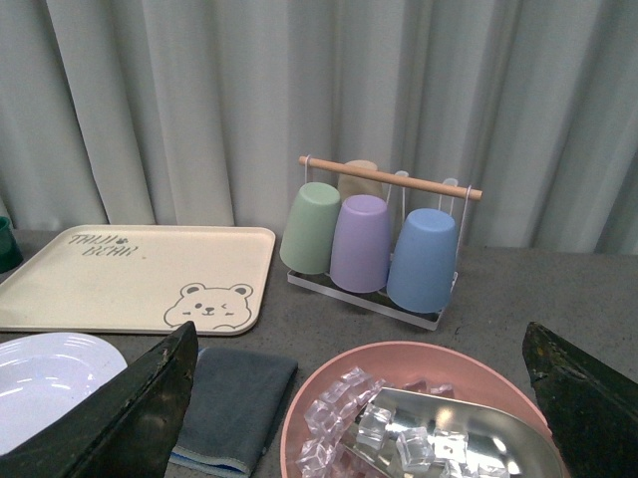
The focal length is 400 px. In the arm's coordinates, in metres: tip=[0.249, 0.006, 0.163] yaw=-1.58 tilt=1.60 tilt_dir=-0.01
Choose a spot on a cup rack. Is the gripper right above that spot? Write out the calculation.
Cup rack: at (377, 301)
Spot straight below the gripper: below the image
Gap right in the image: about 0.064 m
Gap up in the image: about 0.363 m
Image right, in the arm's axes = (cos(yaw), sin(yaw)) = (cos(-1.58), sin(-1.58)) = (-0.009, -1.000)
Image up, in the arm's axes = (-sin(yaw), cos(yaw)) = (1.000, -0.009)
Move = gap right * image right + gap up * image up = 0.064 * (-0.009, -1.000) + 0.363 * (1.000, -0.009) = (0.362, -0.067) m
Target = tip + move = (0.249, 0.006) + (0.362, -0.067) = (0.611, -0.061) m
Length of the move = sqrt(0.362^2 + (-0.067)^2) = 0.368 m
Lined up (within 0.02 m)? 0.368 >= 0.02, so no
